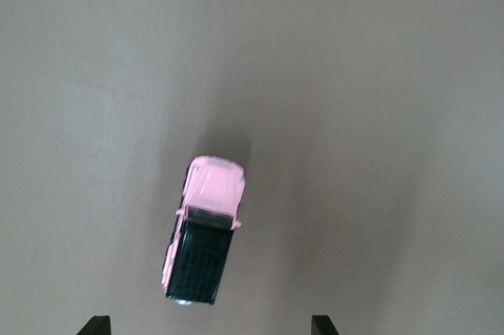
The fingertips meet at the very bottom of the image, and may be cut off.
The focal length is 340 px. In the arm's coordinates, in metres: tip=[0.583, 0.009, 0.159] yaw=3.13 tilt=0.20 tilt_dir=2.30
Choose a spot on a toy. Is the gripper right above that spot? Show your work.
Toy: at (206, 226)
Going straight down, the gripper lands at: (200, 237)
Error right in the image ≈ 0.006 m
Error up in the image ≈ 0.009 m
Image right, in the arm's axes = (cos(yaw), sin(yaw)) = (cos(3.13), sin(3.13)) = (-1.000, 0.012)
Image up, in the arm's axes = (-sin(yaw), cos(yaw)) = (-0.012, -1.000)
Move = error right × image right + error up × image up = 0.006 × (-1.000, 0.012) + 0.009 × (-0.012, -1.000) = (-0.006, -0.009) m
New position = tip + move = (0.583, 0.009) + (-0.006, -0.009) = (0.577, 0.000) m
Distance to move = √((-0.006)² + (-0.009)²) = 0.011 m
Lined up (within 0.02 m)? 0.011 < 0.02, so yes
